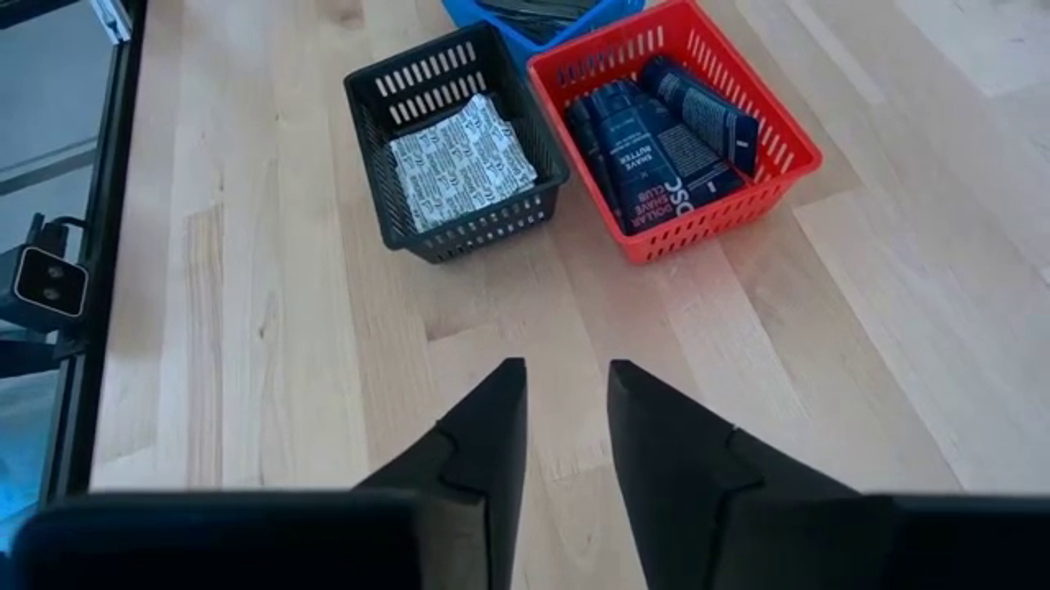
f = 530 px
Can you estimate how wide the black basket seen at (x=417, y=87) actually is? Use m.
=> 0.113 meters
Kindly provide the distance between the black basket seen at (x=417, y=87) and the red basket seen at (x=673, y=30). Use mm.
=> 180 millimeters
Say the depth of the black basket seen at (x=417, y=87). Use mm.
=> 384 millimeters
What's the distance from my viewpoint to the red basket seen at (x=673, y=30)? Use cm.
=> 34.3 centimeters
